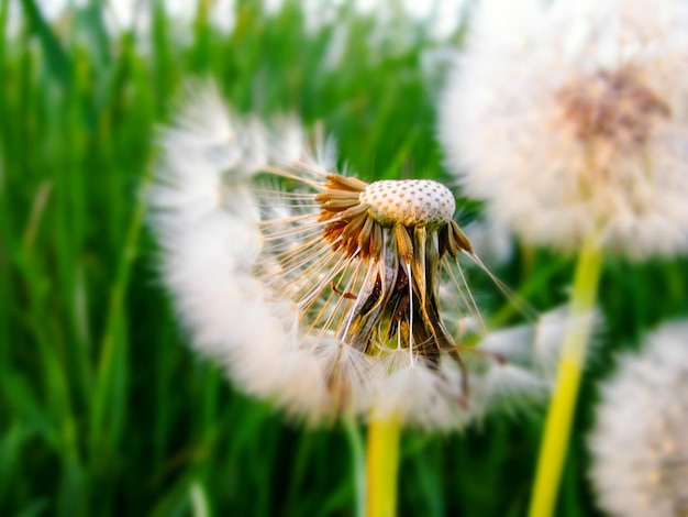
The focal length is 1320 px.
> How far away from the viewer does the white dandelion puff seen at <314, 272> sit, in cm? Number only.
14.1
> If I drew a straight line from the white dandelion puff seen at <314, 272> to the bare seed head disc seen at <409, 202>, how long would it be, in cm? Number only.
2.4
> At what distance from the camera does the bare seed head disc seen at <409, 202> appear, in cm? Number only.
12.0
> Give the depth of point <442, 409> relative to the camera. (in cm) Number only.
16.6
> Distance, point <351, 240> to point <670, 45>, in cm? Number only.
8.6
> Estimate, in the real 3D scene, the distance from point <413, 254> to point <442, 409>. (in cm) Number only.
4.6
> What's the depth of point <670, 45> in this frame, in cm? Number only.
19.3
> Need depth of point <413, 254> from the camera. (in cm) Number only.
12.5
